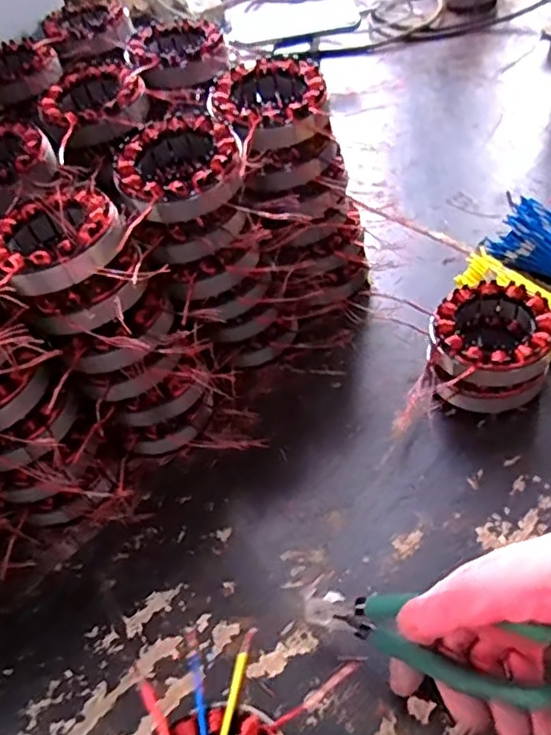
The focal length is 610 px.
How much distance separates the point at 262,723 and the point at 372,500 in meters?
0.167

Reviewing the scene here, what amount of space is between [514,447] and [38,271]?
34.3 cm

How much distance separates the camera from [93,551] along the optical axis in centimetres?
44.3

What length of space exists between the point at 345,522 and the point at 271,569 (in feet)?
0.200

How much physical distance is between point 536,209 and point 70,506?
1.507ft

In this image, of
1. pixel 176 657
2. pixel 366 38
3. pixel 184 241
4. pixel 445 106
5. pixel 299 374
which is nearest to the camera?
pixel 176 657

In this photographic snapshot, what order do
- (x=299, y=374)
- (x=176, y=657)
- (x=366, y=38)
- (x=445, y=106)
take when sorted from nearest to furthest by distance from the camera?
(x=176, y=657) < (x=299, y=374) < (x=445, y=106) < (x=366, y=38)

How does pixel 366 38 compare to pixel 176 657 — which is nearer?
pixel 176 657

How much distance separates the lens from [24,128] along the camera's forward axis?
47.8cm

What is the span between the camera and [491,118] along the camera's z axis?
2.453ft

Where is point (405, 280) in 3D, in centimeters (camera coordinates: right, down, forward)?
(12.2, -8.0, 57.6)

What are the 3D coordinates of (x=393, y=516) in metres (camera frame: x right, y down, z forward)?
(0.083, 0.104, 0.419)

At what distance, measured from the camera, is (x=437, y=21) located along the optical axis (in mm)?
947

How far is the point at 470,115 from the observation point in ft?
2.498

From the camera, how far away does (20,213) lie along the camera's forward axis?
0.417 m

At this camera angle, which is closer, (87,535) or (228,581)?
(228,581)

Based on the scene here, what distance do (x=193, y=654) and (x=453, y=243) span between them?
435 mm

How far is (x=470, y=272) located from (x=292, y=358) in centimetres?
17.1

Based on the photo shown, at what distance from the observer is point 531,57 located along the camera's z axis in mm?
842

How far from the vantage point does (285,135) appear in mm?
439

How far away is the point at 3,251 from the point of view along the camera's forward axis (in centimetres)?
38.6

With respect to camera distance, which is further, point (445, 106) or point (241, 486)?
point (445, 106)

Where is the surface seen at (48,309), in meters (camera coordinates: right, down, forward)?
(-0.144, -0.036, 0.391)
